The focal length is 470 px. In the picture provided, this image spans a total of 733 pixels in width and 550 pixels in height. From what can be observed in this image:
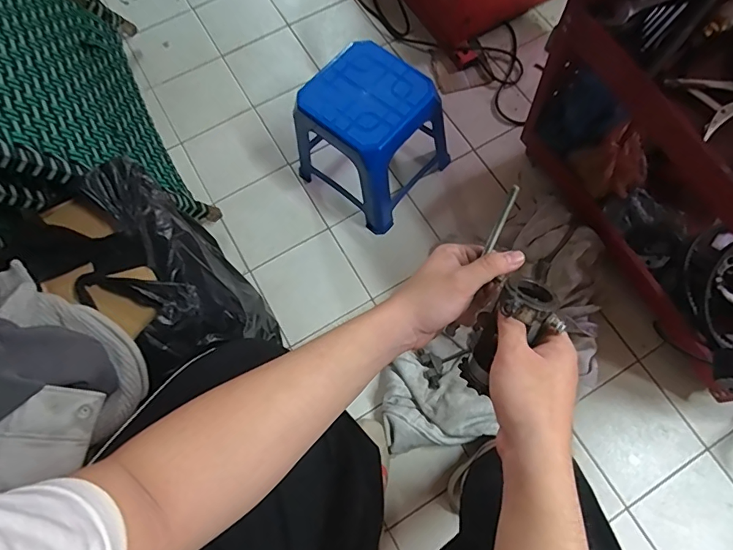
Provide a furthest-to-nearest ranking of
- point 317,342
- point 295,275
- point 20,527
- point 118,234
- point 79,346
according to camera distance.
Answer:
point 295,275 → point 118,234 → point 79,346 → point 317,342 → point 20,527

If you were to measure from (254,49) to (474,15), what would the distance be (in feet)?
2.00

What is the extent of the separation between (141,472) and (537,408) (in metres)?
0.29

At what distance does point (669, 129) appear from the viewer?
0.69 m

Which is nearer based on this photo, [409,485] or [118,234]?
[118,234]

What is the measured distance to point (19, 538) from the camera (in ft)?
0.82

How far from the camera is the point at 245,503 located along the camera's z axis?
376 millimetres

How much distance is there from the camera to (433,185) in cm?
110.1

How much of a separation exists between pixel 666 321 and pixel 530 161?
1.574 feet

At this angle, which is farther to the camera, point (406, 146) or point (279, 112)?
point (279, 112)

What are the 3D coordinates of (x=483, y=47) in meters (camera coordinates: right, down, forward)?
(0.321, -0.619, 1.245)

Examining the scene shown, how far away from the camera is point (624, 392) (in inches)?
35.70

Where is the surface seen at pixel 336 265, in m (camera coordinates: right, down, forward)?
(-0.064, -0.021, 1.058)

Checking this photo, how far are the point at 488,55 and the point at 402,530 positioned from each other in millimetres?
1165

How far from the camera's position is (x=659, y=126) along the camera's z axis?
70.1 cm

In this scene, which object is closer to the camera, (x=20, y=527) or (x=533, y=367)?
(x=20, y=527)

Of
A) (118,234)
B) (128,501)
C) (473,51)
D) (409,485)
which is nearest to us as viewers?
(128,501)

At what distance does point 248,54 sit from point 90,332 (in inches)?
36.87

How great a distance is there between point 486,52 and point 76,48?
0.98 meters

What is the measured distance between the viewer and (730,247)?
0.83m

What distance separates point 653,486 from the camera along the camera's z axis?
2.778 feet

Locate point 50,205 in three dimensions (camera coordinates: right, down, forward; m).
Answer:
(-0.531, -0.118, 0.832)

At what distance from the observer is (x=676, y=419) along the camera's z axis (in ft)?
2.89
